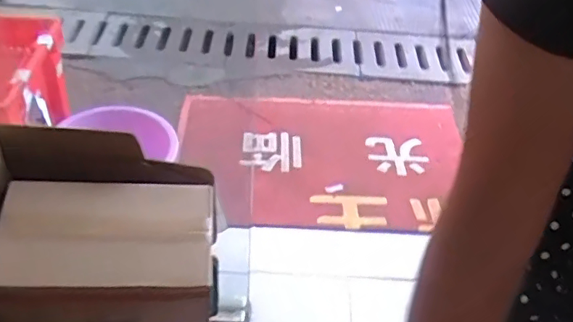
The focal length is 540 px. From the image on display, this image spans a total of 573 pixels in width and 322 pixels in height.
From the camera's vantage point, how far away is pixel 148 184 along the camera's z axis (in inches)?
29.37

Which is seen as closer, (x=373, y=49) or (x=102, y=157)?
(x=102, y=157)

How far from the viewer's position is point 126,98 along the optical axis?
2.00 metres

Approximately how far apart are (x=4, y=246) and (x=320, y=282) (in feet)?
2.23

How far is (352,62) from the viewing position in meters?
2.26

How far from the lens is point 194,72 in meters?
2.19

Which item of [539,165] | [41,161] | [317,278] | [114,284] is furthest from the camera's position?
[317,278]

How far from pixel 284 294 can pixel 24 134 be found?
620mm

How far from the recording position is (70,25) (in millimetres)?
2587

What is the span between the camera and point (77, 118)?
1603 mm

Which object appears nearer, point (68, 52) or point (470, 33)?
point (68, 52)

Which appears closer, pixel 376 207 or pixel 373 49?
pixel 376 207

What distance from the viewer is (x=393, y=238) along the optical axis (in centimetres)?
128.8

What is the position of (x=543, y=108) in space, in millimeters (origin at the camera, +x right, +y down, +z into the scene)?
(140, -29, 296)

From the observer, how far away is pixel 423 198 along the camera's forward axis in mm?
1609

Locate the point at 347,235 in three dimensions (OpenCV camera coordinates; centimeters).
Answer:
(14.7, 17.9, 129.9)

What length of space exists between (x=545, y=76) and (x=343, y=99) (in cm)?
174.2

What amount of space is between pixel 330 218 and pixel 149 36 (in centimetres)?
151.9

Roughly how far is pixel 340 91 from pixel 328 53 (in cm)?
28.0

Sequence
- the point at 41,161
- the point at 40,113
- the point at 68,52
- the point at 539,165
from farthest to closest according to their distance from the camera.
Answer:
the point at 68,52 > the point at 40,113 > the point at 41,161 > the point at 539,165

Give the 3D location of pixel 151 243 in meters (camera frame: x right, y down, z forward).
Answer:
(-0.171, 0.105, 0.688)

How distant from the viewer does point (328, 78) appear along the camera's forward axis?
7.090ft

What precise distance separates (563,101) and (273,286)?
2.967 ft
